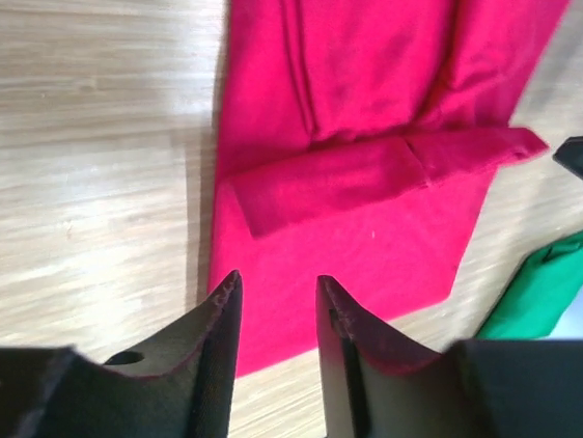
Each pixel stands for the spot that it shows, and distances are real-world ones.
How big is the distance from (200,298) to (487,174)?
0.217 metres

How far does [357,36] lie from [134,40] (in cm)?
9.7

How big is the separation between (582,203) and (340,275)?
37.9 centimetres

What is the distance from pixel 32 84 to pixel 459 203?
10.38 inches

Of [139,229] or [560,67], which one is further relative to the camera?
[560,67]

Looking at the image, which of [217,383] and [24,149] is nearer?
[217,383]

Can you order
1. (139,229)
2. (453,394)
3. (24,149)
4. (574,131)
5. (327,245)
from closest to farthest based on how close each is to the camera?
(453,394)
(24,149)
(139,229)
(327,245)
(574,131)

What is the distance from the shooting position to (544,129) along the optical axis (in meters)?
0.329

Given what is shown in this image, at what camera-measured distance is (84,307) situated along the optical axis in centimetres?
19.4

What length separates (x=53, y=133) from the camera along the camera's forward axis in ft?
0.474

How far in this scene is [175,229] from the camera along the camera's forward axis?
0.644ft

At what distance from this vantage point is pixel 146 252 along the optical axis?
19.5 centimetres

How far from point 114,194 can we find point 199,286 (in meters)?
0.078

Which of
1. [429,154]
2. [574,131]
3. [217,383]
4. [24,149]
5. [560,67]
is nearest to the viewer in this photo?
[217,383]

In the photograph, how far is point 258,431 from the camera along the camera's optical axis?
1.235 feet

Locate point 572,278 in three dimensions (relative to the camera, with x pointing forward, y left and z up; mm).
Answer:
(556, -388, -82)

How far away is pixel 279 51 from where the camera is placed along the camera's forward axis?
171mm

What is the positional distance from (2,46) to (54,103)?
0.070 ft

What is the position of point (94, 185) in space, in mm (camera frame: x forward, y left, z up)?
(163, 79, 14)

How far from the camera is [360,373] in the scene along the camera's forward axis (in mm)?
61

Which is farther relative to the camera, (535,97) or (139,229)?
(535,97)

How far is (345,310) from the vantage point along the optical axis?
0.102 meters

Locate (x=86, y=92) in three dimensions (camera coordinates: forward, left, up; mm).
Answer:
(143, 72, 44)
